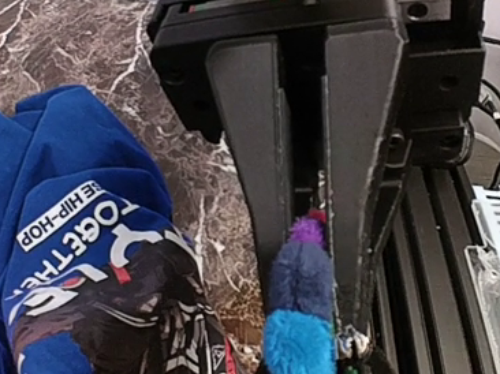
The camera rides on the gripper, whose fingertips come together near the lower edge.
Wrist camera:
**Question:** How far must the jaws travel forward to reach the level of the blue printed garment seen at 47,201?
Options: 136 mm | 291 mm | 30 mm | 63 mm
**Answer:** 136 mm

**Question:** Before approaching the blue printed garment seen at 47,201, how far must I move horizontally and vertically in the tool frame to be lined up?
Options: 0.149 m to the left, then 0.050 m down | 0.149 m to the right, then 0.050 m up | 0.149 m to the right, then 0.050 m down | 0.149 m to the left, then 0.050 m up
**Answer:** 0.149 m to the left, then 0.050 m down

